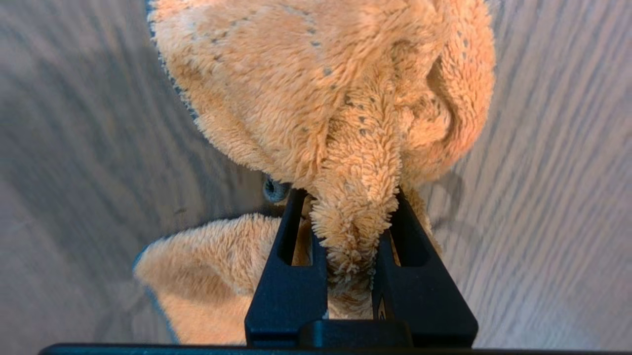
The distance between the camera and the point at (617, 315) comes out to 218 millimeters.
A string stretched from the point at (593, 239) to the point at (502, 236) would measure 69 millimeters.
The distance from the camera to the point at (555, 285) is 204 millimeters.
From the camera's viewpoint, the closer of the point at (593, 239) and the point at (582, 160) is the point at (582, 160).
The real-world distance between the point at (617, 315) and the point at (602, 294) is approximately 35 millimeters.
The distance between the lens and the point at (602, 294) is 203 millimeters.
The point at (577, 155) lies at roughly 149 millimeters from the camera.
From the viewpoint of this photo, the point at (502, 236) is 168 millimeters away.
